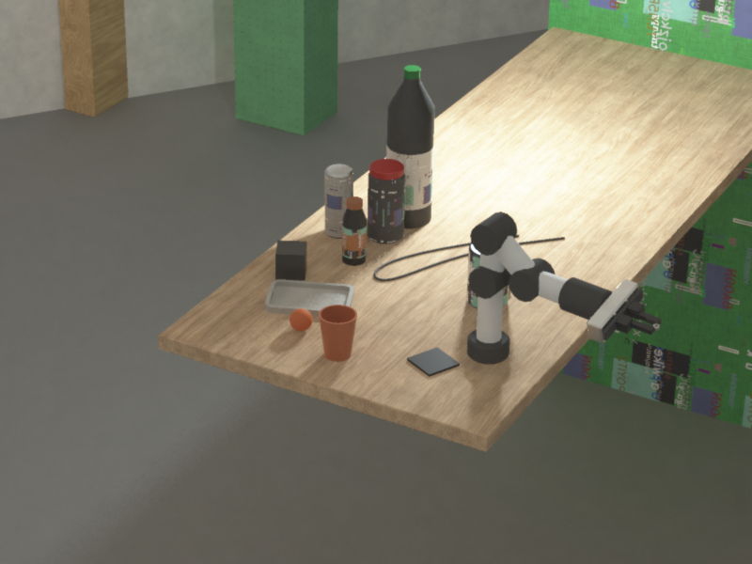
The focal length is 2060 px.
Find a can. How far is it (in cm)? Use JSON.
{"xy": [336, 197], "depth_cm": 382.1}
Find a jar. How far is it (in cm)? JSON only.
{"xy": [385, 201], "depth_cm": 380.2}
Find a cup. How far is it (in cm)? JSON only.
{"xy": [337, 331], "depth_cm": 344.4}
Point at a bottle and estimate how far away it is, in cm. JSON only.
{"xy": [353, 232], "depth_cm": 374.2}
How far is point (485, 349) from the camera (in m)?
3.46
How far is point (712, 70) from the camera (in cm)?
459.0
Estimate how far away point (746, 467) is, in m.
4.86
